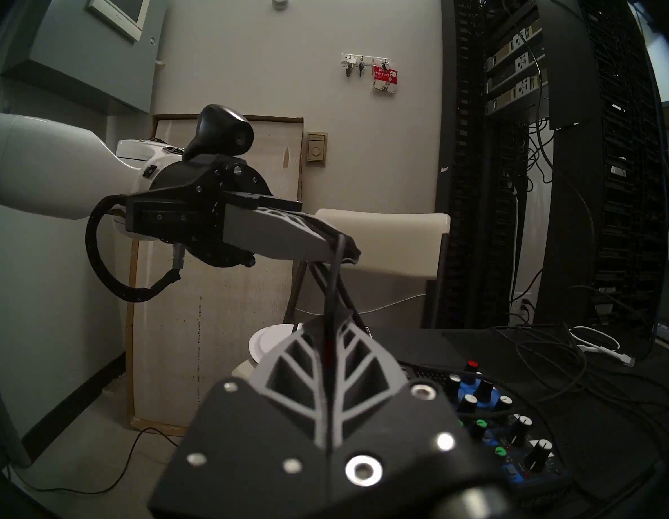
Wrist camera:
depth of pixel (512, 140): 105 cm.
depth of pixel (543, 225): 122 cm.
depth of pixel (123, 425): 88 cm.
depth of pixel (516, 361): 33 cm.
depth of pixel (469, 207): 106 cm.
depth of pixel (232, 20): 100 cm.
